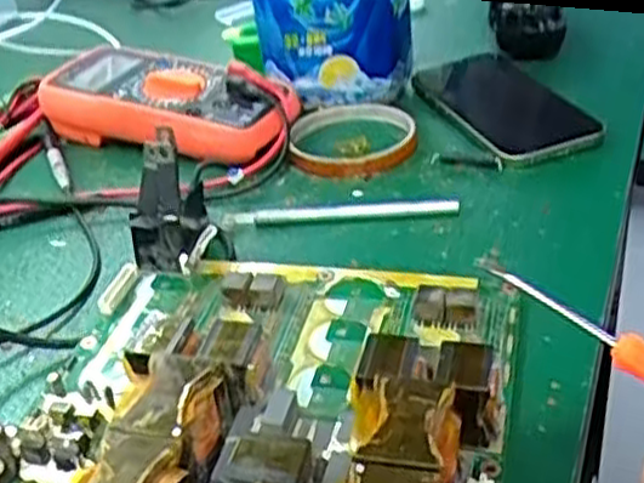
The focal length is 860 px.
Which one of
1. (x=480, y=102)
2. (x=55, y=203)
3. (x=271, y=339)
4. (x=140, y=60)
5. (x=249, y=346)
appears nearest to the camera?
(x=249, y=346)

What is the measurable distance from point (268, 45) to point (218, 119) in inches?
3.36

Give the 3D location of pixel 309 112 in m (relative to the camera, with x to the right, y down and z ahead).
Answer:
(-0.008, -0.091, 0.602)

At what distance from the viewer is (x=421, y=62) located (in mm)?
804

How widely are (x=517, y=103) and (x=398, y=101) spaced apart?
104mm

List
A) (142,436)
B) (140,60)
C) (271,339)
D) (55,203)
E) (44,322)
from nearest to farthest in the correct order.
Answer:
1. (142,436)
2. (271,339)
3. (44,322)
4. (55,203)
5. (140,60)

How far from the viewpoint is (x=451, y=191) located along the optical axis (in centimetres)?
48.4

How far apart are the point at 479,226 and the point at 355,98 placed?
0.534 feet

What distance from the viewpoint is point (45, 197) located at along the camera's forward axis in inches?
20.81

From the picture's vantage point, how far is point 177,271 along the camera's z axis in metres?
0.439

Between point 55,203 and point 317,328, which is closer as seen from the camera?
point 317,328

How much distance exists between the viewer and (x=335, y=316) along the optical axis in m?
0.398

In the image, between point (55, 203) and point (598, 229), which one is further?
point (55, 203)

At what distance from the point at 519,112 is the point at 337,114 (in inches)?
5.90

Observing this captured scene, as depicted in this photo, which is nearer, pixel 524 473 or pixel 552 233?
pixel 524 473

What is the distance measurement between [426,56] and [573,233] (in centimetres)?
40.3

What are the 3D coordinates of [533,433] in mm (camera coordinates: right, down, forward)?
(82, 75, 333)

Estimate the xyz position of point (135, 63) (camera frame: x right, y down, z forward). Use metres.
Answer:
(-0.133, -0.127, 0.613)

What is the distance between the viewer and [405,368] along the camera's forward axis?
32.1 cm

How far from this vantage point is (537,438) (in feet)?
1.085

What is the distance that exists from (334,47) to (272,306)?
235mm

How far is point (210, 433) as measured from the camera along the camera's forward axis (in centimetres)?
31.6

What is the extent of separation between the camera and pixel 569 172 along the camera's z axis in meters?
0.493
